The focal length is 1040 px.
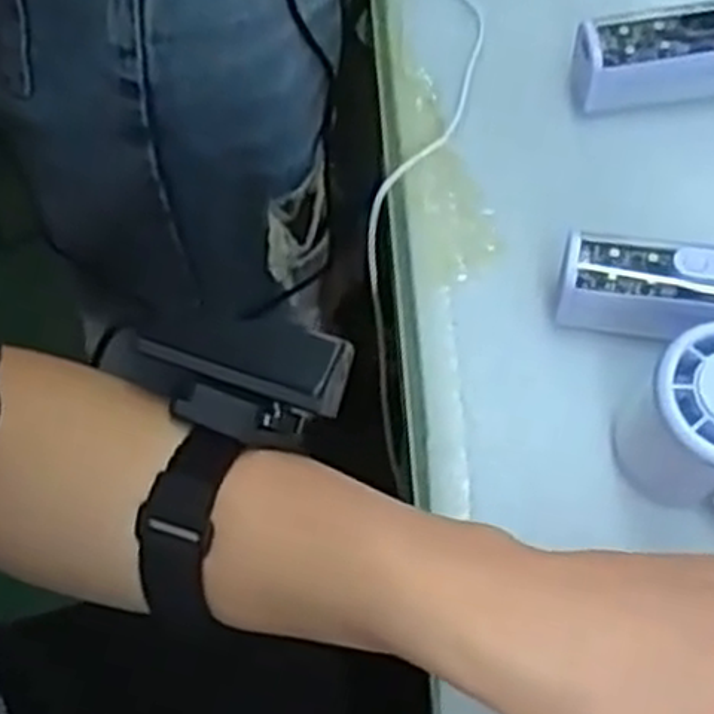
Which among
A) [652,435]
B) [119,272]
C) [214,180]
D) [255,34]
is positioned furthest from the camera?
[119,272]

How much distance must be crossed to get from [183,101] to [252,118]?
38 millimetres

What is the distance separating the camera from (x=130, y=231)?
0.620 m

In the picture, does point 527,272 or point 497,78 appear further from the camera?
point 497,78

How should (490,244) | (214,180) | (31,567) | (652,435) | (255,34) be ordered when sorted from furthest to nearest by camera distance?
(214,180), (255,34), (490,244), (652,435), (31,567)

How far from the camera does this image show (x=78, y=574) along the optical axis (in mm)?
384

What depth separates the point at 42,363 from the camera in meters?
0.397

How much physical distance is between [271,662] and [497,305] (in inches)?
9.55

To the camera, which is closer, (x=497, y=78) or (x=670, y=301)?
(x=670, y=301)

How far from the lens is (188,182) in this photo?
58.2 centimetres

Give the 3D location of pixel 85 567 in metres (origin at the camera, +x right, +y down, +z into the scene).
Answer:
(-0.100, 0.078, 0.383)

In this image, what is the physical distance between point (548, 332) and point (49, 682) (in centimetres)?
32.5

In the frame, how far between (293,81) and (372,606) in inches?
12.77

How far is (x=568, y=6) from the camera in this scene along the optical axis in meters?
0.601

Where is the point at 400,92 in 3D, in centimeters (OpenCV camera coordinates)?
(2.2, -12.5, 52.7)

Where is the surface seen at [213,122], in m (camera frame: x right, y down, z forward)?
(-0.072, -0.116, 0.553)

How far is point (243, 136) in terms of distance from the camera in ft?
1.857

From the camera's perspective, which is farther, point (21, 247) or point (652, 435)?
point (21, 247)

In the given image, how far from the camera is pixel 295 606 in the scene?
33.7 centimetres

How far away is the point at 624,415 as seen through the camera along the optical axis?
0.436 metres

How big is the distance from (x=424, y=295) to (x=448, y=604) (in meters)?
0.189

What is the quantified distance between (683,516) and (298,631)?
0.572ft

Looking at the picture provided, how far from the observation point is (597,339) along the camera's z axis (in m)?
0.453
